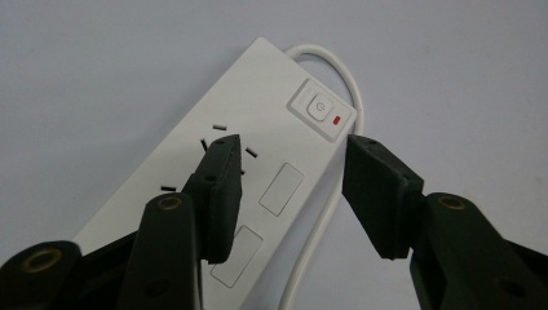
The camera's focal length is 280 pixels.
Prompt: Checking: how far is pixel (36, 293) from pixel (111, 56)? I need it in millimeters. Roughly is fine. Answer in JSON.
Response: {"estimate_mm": 167}

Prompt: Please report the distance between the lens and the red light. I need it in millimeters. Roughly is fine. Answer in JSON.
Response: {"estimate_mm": 180}

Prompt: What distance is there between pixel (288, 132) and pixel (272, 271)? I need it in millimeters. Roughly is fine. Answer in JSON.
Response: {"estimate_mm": 86}

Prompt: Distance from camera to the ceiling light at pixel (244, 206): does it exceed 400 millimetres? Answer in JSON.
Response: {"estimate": null}

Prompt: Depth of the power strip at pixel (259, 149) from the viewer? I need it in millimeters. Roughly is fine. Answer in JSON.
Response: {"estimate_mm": 164}

